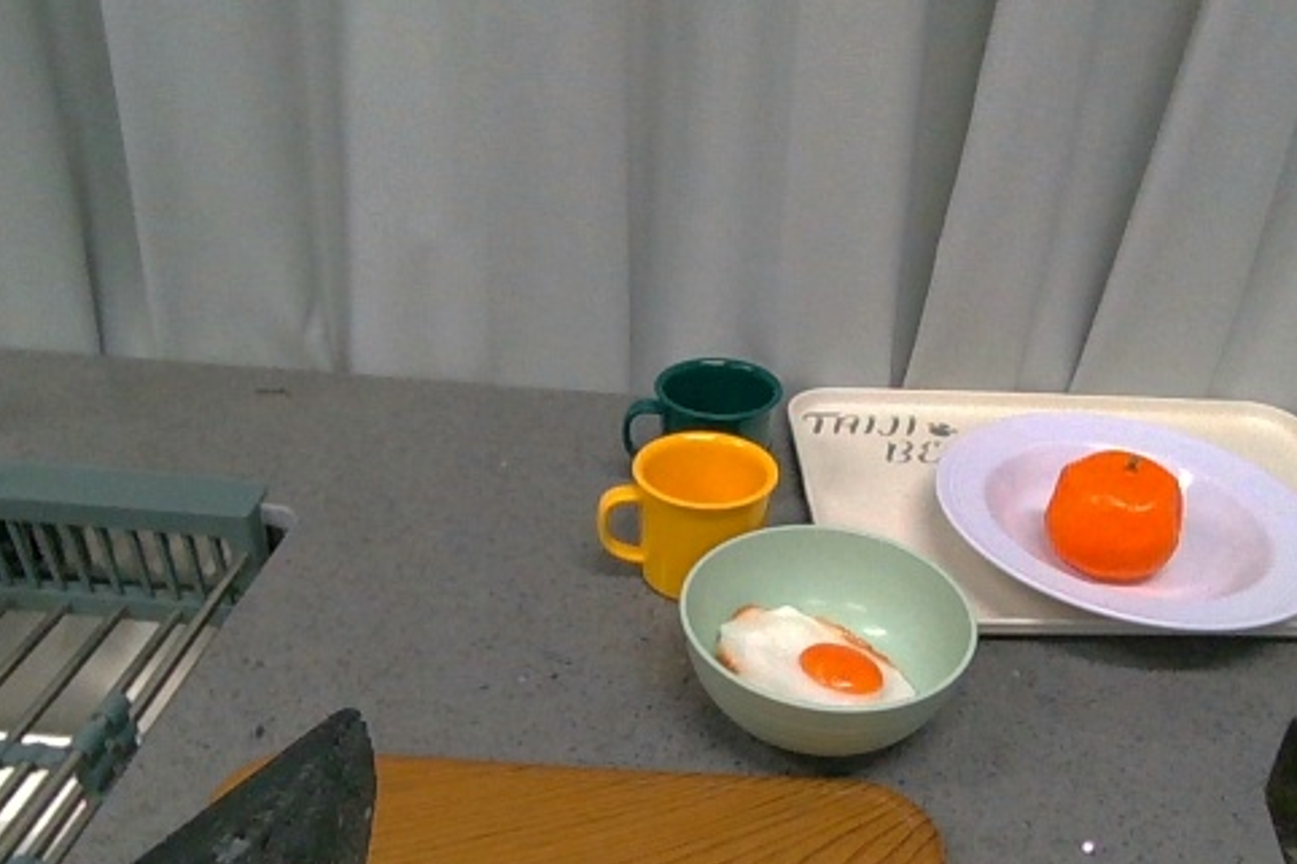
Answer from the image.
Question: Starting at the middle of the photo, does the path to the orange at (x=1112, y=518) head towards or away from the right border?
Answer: towards

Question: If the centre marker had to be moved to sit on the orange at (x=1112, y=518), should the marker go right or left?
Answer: right

